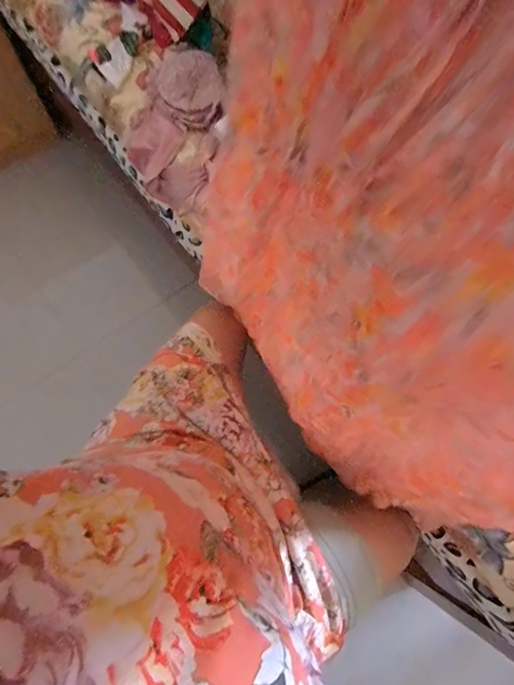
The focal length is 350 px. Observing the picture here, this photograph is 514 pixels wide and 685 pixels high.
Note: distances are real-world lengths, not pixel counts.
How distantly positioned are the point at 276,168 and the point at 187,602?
0.297 m

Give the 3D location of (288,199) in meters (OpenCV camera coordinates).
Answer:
(0.027, -0.121, 0.300)

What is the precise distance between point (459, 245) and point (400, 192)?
4.7 cm

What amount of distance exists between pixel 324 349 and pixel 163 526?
0.679ft

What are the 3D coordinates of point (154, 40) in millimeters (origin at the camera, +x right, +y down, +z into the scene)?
(-197, -580, 679)

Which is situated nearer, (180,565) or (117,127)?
(180,565)

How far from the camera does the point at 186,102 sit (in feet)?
2.078

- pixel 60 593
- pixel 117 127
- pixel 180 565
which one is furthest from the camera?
pixel 117 127

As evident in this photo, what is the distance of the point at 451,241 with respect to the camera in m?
0.209

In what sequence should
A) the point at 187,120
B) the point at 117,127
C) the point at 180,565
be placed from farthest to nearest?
the point at 117,127 > the point at 187,120 > the point at 180,565

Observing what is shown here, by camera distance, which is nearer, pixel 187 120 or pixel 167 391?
pixel 167 391

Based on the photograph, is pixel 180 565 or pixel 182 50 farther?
pixel 182 50

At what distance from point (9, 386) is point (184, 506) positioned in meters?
0.366

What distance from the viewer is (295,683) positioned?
0.199m

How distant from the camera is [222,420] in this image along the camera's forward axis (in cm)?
52.5

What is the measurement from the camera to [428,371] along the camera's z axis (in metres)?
0.245

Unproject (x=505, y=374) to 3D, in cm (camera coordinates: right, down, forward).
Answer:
(15.9, 2.1, 22.6)

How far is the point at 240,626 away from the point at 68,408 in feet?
1.473

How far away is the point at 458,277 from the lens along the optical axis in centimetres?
21.4

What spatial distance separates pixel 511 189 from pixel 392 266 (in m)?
0.072

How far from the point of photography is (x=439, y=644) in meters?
1.125

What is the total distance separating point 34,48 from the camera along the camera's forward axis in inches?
32.87

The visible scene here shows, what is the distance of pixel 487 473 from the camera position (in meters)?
0.304
